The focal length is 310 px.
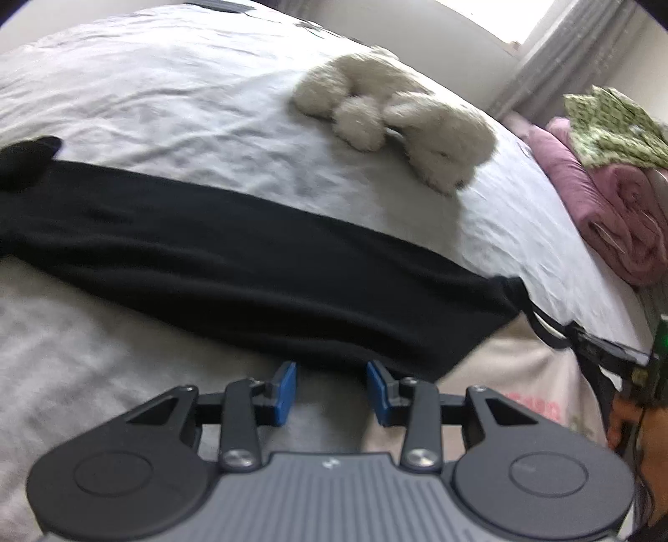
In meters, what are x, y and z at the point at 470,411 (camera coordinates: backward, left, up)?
(-0.086, -0.044, -0.037)

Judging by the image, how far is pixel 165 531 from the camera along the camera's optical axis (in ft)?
0.120

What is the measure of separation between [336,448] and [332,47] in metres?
0.998

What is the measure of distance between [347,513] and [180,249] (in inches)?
6.53

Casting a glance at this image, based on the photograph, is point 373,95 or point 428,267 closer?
point 428,267

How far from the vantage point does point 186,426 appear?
75 millimetres

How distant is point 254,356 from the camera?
16.2 centimetres

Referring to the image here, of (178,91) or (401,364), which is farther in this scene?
(178,91)

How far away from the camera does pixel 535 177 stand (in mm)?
736

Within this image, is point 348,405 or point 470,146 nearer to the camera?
point 348,405

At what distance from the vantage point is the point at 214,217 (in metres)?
0.198

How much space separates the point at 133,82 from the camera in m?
0.271

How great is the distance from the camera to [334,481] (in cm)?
5.5

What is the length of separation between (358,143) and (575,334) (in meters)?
0.356

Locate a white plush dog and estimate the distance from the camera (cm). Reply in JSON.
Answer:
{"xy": [397, 116], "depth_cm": 30.5}

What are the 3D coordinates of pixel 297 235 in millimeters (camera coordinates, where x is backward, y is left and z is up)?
(-217, 23, 41)

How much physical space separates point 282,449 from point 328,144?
301mm

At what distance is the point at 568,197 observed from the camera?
27.71 inches
